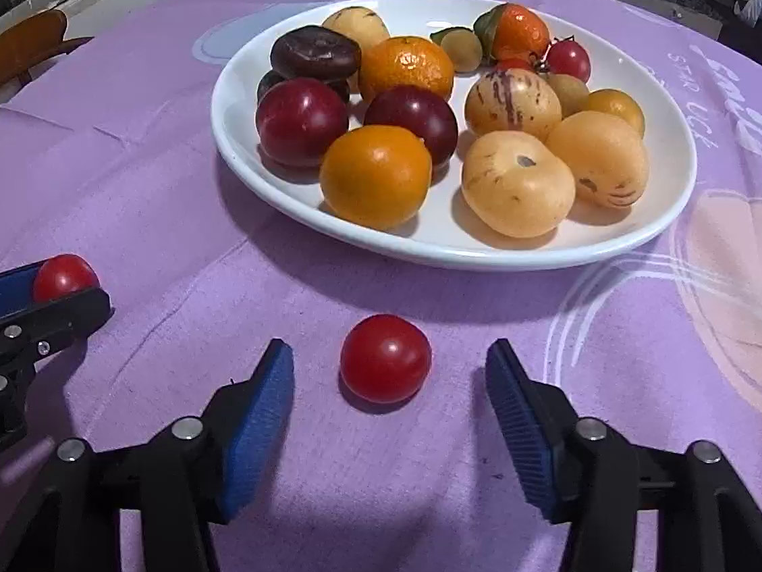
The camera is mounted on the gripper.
<question>For a two-finger grasp, how wide is the small tomato at pixel (x=385, y=357)? Answer in mm. Use a full sentence.</question>
<answer>The width of the small tomato at pixel (x=385, y=357) is 27 millimetres.</answer>
